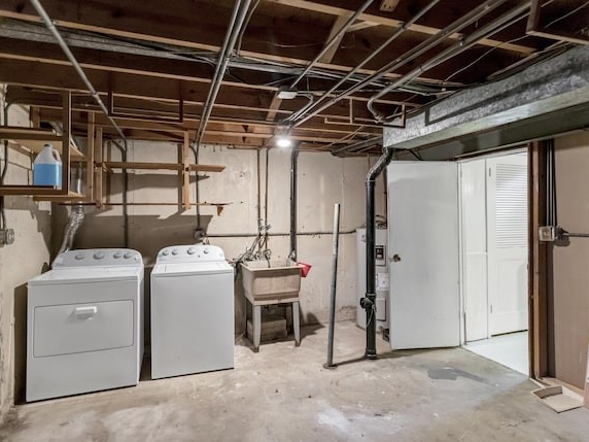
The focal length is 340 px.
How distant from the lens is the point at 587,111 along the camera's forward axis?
2.30 metres

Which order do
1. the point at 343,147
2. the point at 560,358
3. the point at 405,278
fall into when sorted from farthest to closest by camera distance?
the point at 343,147
the point at 405,278
the point at 560,358

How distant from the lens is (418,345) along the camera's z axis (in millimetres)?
3393

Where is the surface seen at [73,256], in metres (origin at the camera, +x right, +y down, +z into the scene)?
(-2.03, 0.32, 3.01)

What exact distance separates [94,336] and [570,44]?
351 centimetres

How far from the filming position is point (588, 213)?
2486 mm

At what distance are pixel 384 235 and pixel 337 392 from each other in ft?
5.77

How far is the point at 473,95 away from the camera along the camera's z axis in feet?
7.45

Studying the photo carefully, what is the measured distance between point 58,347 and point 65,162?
140 centimetres

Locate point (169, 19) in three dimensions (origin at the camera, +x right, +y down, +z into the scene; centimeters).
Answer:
(-59, -96, 157)

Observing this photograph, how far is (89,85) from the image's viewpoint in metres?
1.90

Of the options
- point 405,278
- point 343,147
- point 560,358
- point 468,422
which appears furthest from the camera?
point 343,147

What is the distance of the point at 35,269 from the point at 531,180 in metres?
4.14

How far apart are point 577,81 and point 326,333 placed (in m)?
3.12

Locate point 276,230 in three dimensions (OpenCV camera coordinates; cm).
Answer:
(-22, 11, 407)

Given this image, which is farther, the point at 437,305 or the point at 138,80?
the point at 437,305

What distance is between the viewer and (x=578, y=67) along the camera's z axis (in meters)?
1.73

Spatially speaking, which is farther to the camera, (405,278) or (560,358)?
(405,278)

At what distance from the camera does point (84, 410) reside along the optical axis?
2300mm

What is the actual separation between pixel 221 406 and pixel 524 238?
3655 millimetres

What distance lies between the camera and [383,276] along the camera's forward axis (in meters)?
3.56

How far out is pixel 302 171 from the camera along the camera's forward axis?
13.7 feet

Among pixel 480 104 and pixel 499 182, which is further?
pixel 499 182
